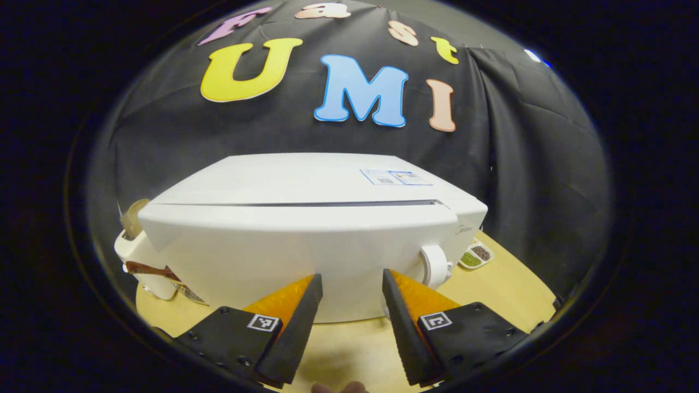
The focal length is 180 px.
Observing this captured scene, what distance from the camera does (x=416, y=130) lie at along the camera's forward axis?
655 mm

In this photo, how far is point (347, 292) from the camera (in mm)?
177

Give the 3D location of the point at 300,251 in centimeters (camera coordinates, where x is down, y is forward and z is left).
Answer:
(4.7, 13.3, 4.0)

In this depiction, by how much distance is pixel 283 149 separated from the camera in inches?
20.83

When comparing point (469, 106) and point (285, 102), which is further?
point (469, 106)

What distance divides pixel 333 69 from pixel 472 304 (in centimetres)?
70.8

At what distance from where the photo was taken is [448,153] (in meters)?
0.749

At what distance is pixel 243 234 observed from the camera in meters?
0.116

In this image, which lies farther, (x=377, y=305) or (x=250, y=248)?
(x=377, y=305)

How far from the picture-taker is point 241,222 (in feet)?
0.378

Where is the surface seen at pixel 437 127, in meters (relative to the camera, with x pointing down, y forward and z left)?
(-0.388, 0.680, -0.420)

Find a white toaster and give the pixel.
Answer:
(141,257)

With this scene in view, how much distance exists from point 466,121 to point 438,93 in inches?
9.98

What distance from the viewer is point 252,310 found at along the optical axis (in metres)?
0.074

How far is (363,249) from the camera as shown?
145 millimetres

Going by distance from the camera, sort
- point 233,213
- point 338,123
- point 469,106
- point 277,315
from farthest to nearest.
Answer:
1. point 469,106
2. point 338,123
3. point 233,213
4. point 277,315

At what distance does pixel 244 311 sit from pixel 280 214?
3.46 inches

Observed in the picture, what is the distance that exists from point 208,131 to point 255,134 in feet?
0.592

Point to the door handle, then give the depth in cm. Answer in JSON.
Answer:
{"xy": [434, 266], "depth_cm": 14.4}
